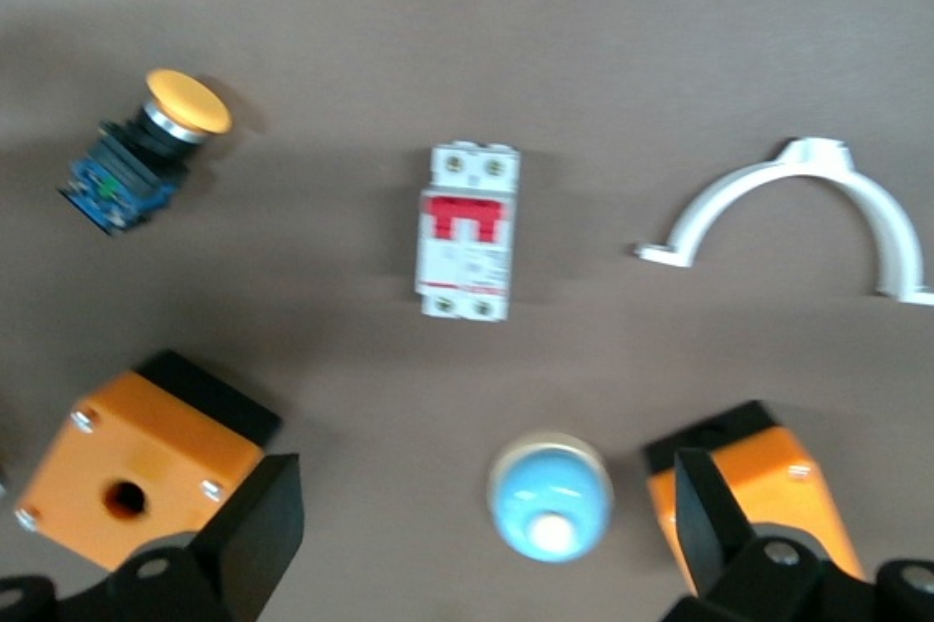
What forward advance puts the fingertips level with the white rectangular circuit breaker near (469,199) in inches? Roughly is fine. 4 inches.
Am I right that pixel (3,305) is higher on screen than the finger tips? Yes.
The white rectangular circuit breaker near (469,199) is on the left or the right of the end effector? Left.
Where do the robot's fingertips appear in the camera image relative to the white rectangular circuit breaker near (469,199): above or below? Below.
